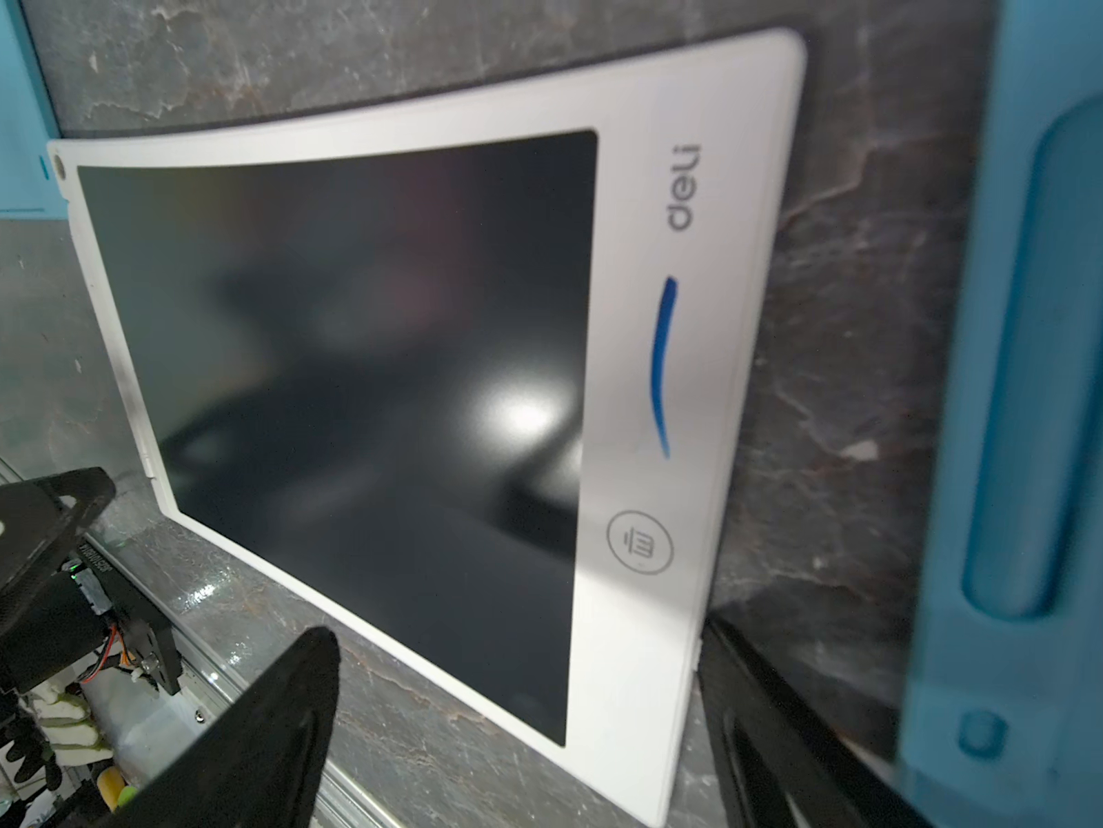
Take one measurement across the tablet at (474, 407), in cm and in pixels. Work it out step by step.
Physical size ≈ 15.9 cm
Edge pixels: (426, 97), (526, 742)
Size in pixels = √((526 - 426)² + (742 - 97)²) = 653 px
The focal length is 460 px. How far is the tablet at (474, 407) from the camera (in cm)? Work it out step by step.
Depth = focal length × physical size / size in pixels = 460 × 15.9 / 653 = 11.2 cm
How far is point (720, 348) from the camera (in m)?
0.078
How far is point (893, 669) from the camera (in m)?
0.080
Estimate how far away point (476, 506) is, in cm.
11.9
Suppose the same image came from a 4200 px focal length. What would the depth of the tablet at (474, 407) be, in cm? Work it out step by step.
Depth = focal length × physical size / size in pixels = 4200 × 15.9 / 653 = 102.3 cm
